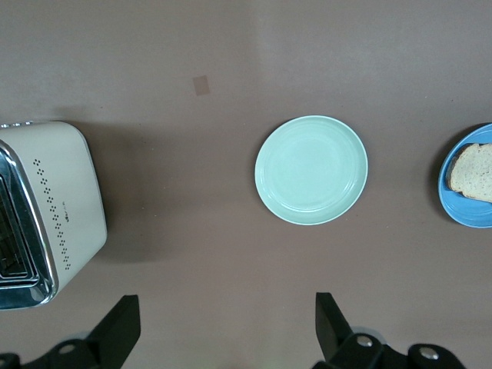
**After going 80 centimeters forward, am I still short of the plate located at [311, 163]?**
no

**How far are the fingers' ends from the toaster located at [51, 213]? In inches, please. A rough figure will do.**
Roughly 14 inches.

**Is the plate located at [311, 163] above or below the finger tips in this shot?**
In the shot, the plate located at [311, 163] is above the finger tips.

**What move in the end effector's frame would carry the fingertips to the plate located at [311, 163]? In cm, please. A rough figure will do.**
Go 12 centimeters right, 7 centimeters up and 38 centimeters forward.

